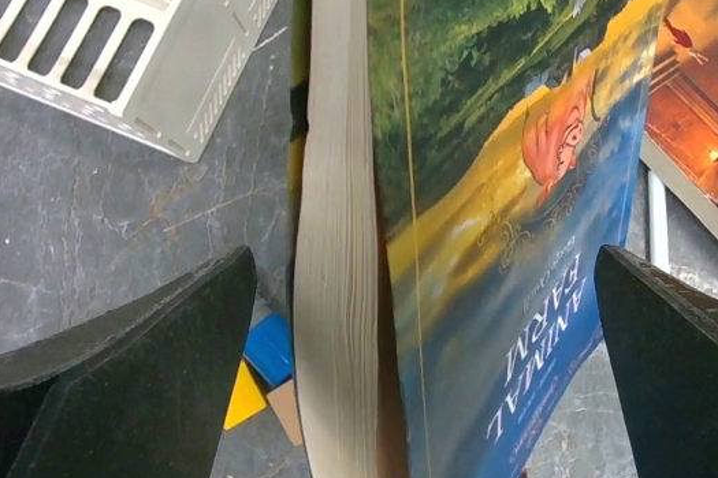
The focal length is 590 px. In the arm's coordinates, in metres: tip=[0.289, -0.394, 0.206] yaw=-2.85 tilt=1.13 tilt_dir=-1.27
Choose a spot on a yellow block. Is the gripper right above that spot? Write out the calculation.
Yellow block: at (246, 402)
Spot straight below the gripper: (424, 262)
Gap right in the image: about -0.103 m
Gap up in the image: about -0.051 m
Image right, in the arm's axes = (cos(yaw), sin(yaw)) = (cos(-2.85), sin(-2.85)) = (-0.958, -0.287)
Image up, in the arm's axes = (-sin(yaw), cos(yaw)) = (0.287, -0.958)
Move = gap right * image right + gap up * image up = -0.103 * (-0.958, -0.287) + (-0.051) * (0.287, -0.958) = (0.084, 0.078) m
Target = tip + move = (0.289, -0.394) + (0.084, 0.078) = (0.373, -0.316) m
Length of the move = sqrt(0.084^2 + 0.078^2) = 0.115 m
Lined up (within 0.02 m)? 0.115 >= 0.02, so no
